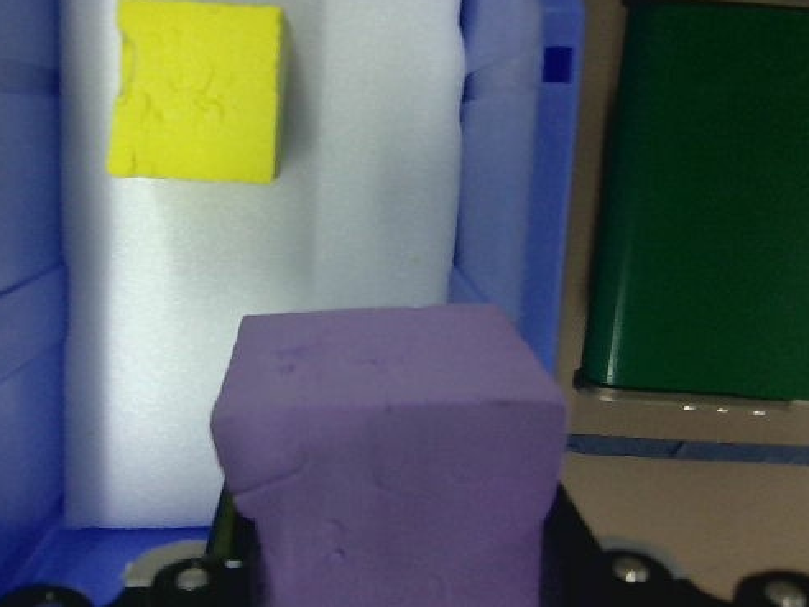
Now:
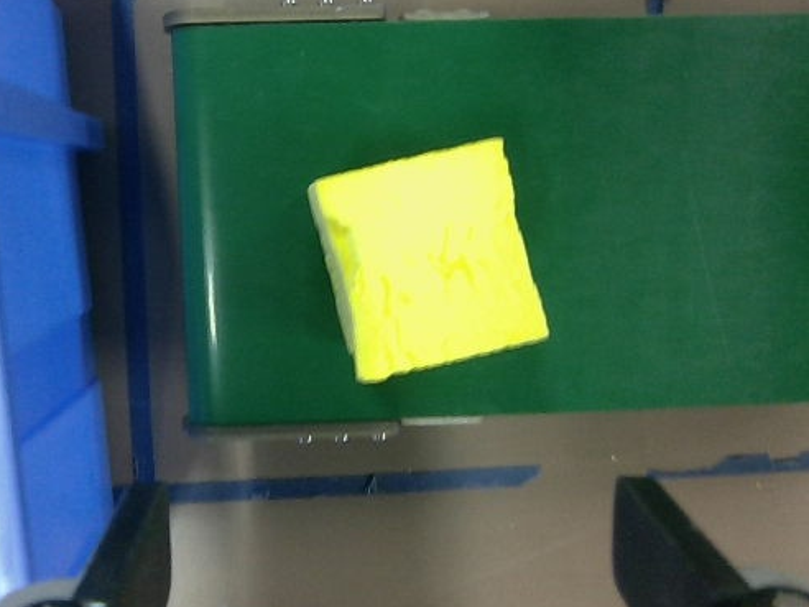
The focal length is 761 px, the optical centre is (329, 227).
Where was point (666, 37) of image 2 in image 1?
out of view
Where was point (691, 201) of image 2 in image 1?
out of view
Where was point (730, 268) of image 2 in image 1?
out of view
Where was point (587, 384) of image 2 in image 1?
out of view
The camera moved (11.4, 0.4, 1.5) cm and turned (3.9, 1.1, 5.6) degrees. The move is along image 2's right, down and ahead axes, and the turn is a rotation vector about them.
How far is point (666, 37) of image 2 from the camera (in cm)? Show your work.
In image 1: out of view, so can't triangulate
Estimated depth ≈ 28.4 cm
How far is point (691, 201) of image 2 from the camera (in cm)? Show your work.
In image 1: out of view, so can't triangulate
Estimated depth ≈ 28.7 cm
